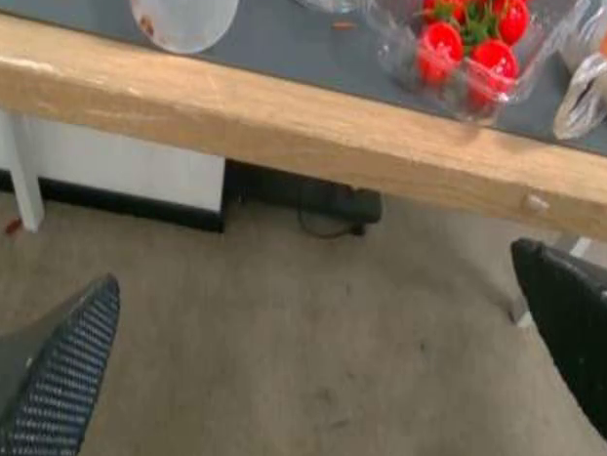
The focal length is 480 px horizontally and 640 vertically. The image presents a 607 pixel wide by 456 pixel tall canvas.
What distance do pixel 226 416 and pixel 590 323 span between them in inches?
34.77

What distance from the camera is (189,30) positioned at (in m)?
0.241

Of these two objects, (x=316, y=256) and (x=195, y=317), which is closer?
(x=195, y=317)

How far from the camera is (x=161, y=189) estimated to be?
43.70 inches

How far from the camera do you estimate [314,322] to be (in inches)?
42.80

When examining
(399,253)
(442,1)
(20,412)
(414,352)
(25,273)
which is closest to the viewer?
(20,412)

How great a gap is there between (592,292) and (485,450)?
1.021 m

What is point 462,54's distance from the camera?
273 mm

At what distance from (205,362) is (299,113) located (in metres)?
0.789

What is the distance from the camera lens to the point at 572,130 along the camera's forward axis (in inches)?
10.73

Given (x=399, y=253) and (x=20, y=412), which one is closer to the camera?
(x=20, y=412)

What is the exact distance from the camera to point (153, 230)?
1126mm

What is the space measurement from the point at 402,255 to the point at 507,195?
1.041 m

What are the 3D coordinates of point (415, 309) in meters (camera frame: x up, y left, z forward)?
(-0.151, -0.274, 1.181)

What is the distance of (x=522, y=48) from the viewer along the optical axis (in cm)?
32.1

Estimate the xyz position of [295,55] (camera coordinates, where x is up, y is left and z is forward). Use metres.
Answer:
(0.073, 0.004, 0.273)

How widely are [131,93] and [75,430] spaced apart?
155mm

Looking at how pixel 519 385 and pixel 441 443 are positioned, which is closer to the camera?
pixel 441 443

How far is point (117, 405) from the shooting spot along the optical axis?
871mm

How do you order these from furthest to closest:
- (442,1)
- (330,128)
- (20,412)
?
(442,1)
(330,128)
(20,412)

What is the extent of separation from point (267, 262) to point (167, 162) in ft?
0.968

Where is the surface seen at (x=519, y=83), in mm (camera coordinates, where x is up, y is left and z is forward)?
(55, -110, 249)

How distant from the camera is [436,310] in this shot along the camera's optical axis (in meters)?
1.193
